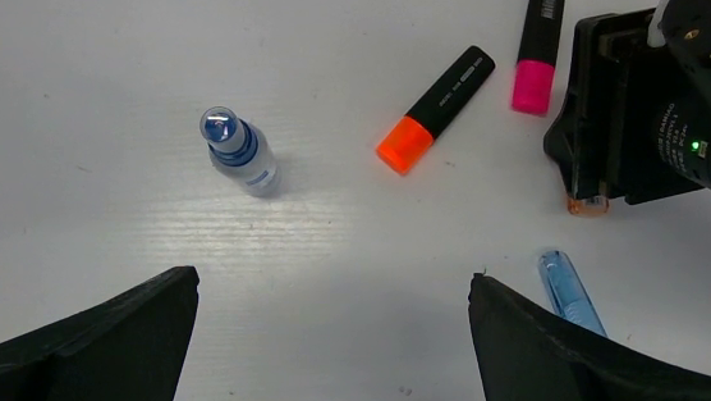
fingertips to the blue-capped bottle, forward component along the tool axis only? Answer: ~0.098m
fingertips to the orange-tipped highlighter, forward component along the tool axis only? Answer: ~0.181m
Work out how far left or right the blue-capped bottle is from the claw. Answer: 0.048m left
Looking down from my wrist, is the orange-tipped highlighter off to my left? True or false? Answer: false
